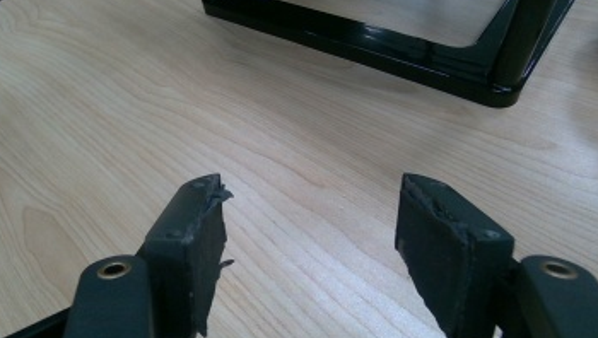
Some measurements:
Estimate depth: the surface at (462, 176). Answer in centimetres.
20.6 cm
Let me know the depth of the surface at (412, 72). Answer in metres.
0.249 m
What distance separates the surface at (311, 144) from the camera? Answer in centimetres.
23.3 cm
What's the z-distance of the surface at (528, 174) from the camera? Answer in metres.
0.201 m
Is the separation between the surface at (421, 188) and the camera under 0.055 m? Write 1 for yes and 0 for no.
0
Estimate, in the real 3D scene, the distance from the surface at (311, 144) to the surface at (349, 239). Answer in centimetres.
6.9 cm
